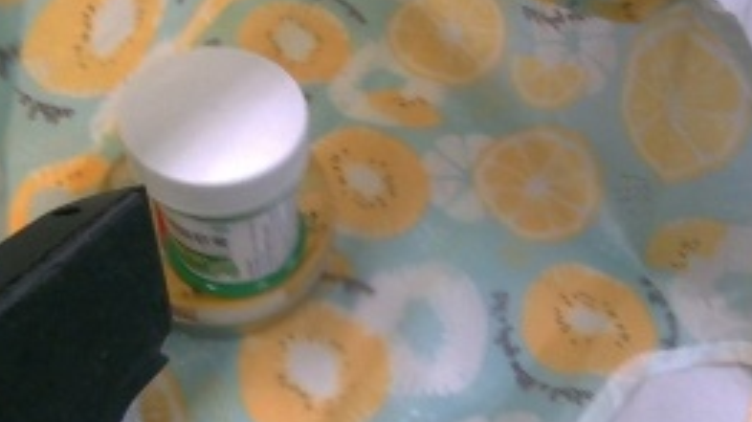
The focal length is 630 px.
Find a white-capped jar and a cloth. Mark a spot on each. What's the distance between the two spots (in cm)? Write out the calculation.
White-capped jar: pixel (213, 113), depth ≈ 13.8 cm
Cloth: pixel (555, 142), depth ≈ 24.3 cm
Difference across the image ≈ 9.9 cm
Depth difference = 24.3 - 13.8 = 10.5 cm
Straight-line distance = √(difference across the image² + depth difference²) = √(9.9² + 10.5²) = 14.4 cm
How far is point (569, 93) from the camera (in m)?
0.237
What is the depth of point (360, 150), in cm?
23.5
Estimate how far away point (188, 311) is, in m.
0.173
